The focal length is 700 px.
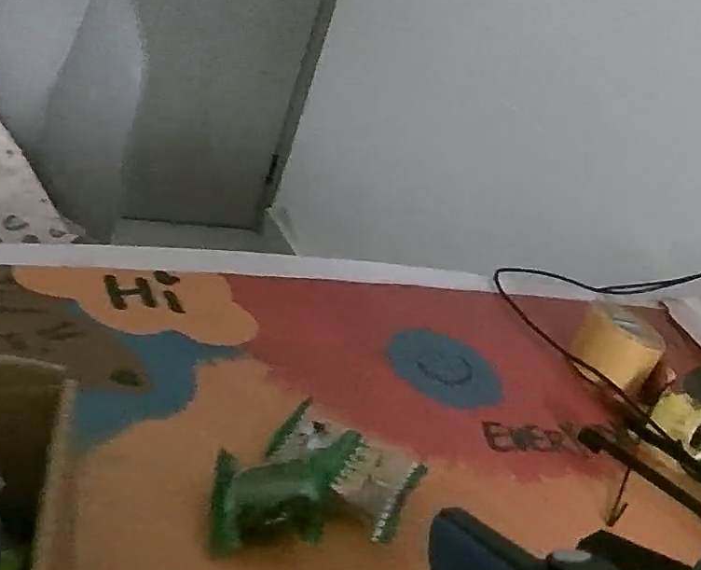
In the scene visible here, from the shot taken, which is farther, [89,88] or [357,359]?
[89,88]

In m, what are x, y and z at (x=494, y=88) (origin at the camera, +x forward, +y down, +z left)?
(1.332, -0.391, -0.297)

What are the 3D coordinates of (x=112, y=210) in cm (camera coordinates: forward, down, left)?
(93.2, -10.9, 33.1)

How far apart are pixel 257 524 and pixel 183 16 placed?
1.73 m

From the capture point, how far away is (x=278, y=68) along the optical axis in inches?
77.33

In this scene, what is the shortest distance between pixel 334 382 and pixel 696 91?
2.643 ft

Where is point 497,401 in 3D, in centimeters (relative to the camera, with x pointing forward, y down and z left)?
(49.0, 8.2, -10.8)

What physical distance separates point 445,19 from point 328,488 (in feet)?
4.45

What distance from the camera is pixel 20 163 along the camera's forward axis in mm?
874

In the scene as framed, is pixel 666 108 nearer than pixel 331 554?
No

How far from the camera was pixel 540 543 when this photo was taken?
0.38 metres

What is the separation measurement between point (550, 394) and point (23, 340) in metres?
0.39

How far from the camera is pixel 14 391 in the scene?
0.691ft

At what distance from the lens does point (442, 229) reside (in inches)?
57.57

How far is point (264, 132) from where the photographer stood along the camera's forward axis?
2064mm

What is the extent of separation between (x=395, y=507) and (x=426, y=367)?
170 millimetres

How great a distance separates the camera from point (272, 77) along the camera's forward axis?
1975mm

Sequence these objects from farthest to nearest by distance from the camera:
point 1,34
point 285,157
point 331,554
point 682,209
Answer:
point 285,157, point 682,209, point 1,34, point 331,554

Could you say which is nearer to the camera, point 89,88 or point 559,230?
point 89,88

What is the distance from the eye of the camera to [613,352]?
55.5 centimetres

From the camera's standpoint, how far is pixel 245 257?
0.54 meters

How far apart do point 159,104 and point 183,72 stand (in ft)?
0.38

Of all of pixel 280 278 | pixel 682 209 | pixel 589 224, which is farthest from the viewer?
pixel 589 224
